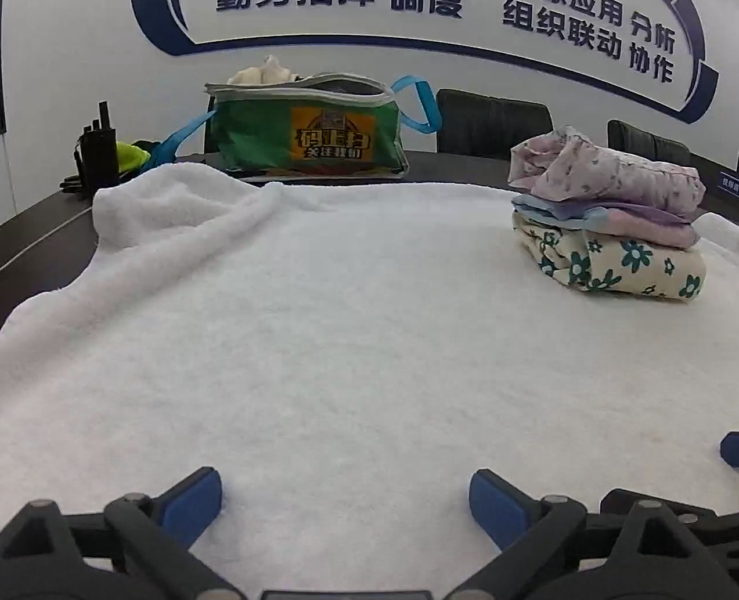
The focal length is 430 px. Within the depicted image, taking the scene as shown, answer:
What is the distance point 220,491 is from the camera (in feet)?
0.446

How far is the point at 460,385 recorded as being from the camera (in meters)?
0.212

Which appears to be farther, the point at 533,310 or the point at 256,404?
the point at 533,310

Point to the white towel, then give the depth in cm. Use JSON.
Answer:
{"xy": [318, 330], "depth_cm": 24.9}

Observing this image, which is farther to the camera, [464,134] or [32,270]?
[464,134]

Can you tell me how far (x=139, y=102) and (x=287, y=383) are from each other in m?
2.642

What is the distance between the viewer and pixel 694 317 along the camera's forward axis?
315 mm

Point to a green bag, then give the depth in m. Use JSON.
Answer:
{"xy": [306, 126], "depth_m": 0.590}

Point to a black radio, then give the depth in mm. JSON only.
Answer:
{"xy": [97, 152], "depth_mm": 548}

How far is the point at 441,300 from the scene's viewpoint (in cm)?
29.1

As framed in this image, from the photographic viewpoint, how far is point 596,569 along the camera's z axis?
57mm

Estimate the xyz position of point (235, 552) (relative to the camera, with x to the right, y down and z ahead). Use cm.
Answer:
(-4.5, 8.3, 12.2)

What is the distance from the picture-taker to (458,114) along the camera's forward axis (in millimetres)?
1543

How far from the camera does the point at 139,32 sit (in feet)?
6.296

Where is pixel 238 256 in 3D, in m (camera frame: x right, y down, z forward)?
(-0.106, -0.037, 0.343)

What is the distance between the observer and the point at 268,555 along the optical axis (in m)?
0.123

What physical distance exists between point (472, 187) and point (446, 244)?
20.8cm

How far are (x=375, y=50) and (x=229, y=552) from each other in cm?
261.7

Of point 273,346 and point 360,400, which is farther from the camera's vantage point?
point 273,346

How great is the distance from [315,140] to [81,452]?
544 millimetres
